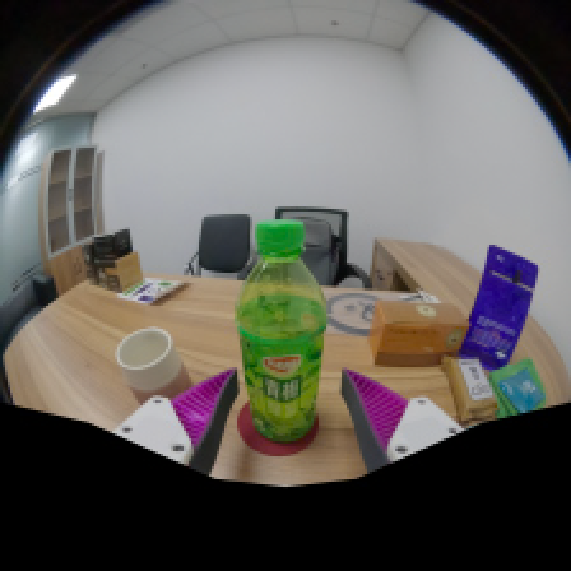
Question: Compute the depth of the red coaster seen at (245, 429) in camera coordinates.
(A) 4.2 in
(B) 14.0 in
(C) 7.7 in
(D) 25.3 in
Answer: C

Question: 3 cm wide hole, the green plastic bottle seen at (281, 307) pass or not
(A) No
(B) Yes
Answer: A

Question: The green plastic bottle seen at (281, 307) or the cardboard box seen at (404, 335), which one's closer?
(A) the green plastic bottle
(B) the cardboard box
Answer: A

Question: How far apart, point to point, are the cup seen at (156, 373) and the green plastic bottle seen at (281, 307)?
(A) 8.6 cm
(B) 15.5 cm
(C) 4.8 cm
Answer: B

